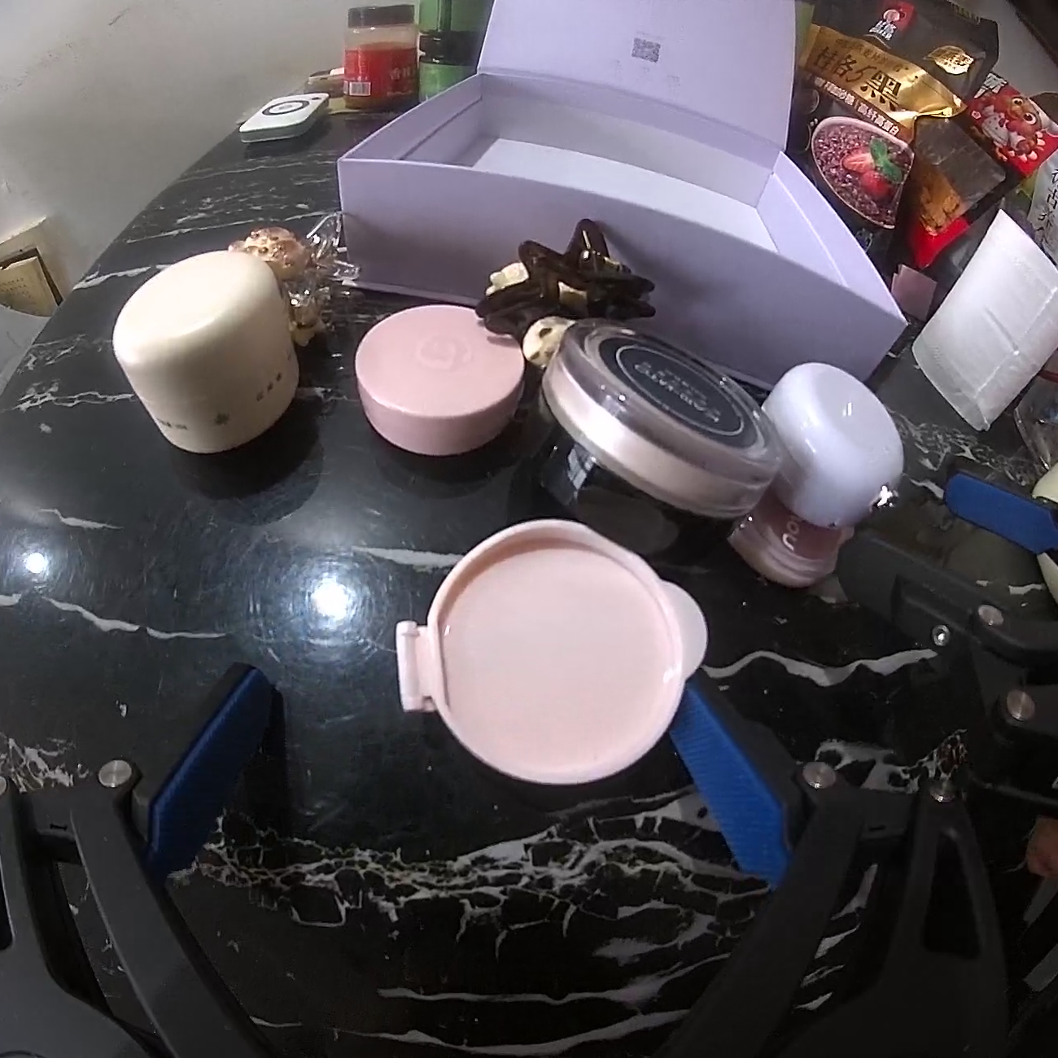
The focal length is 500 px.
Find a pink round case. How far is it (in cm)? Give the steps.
Location: (443, 378)
Opposite edges: (358, 393), (525, 366)
Apparent size = √((525 - 358)² + (393 - 366)²) = 169 px
Actual size ≈ 4.9 cm
Distance from the camera = focal length · actual size / apparent size = 500 · 4.9 / 169 = 14.5 cm
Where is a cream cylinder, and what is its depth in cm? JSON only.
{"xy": [209, 351], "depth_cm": 11.2}
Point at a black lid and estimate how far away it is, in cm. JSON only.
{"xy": [657, 406], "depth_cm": 10.3}
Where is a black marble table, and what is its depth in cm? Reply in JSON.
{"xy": [159, 570], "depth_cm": 12.7}
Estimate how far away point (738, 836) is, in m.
0.067
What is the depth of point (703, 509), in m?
0.105
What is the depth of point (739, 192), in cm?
26.8
